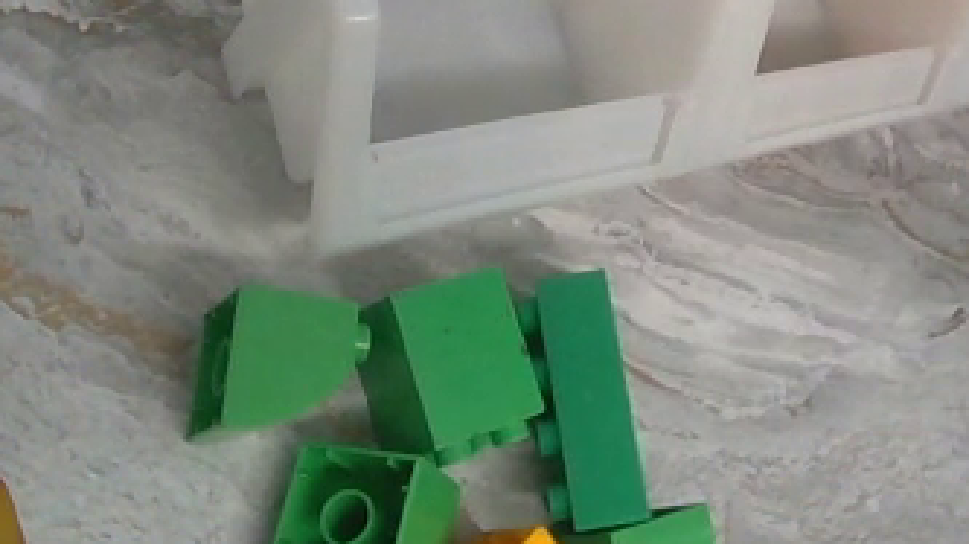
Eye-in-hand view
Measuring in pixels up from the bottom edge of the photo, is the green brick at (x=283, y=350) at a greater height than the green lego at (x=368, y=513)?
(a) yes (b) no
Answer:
(a)
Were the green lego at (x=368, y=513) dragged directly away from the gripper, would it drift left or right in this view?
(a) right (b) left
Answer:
(b)
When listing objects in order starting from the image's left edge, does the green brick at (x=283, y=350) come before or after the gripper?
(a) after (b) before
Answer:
(b)
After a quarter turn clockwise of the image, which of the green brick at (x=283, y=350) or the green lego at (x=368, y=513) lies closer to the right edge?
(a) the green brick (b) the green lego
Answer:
(a)
